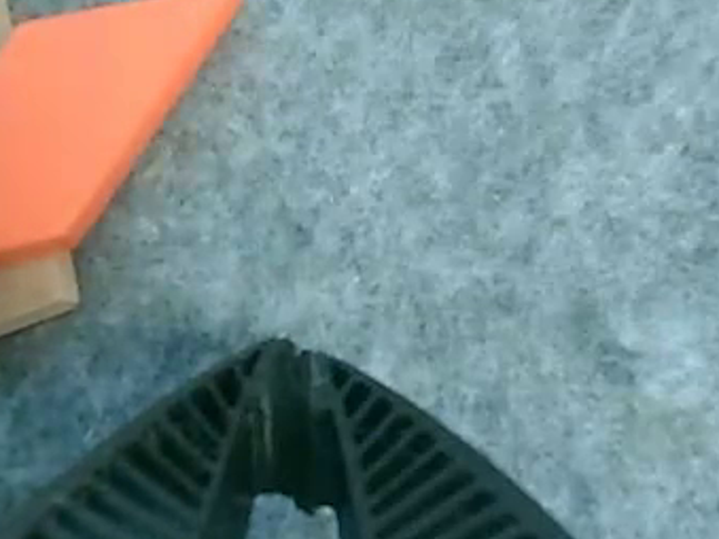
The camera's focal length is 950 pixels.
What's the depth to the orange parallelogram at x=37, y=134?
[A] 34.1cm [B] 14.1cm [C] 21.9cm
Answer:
[B]
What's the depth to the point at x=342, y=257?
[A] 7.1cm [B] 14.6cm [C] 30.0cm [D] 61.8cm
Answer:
[B]
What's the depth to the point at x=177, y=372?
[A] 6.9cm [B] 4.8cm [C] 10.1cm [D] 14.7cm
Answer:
[D]
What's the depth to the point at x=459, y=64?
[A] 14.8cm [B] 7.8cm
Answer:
[A]
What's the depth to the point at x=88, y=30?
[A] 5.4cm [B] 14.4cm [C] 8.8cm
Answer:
[B]
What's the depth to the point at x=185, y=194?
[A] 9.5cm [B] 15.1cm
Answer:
[B]
